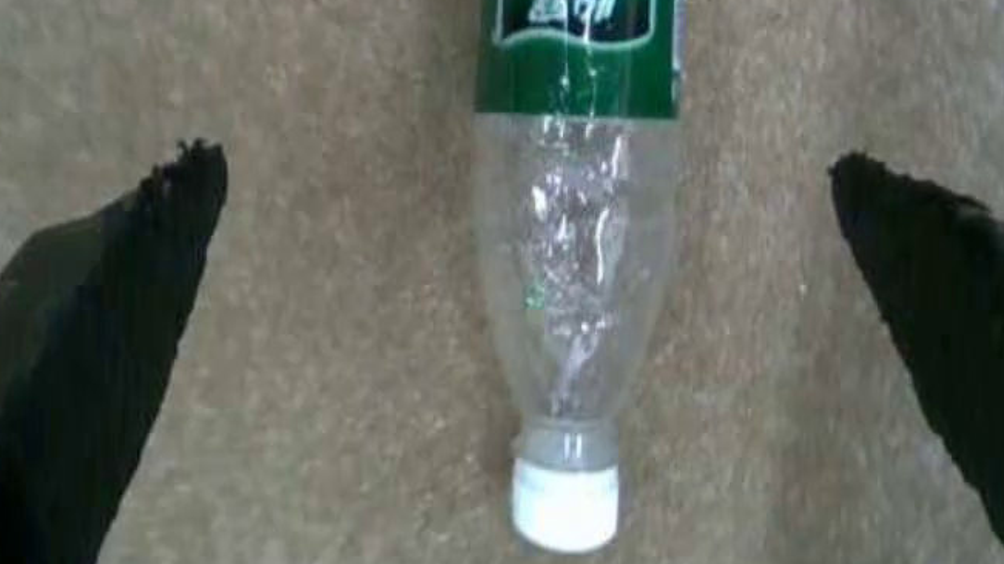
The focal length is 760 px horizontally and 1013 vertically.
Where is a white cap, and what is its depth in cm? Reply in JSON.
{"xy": [565, 510], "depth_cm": 21.8}
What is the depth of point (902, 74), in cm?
28.9
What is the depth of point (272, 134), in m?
0.241
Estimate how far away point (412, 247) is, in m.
0.247
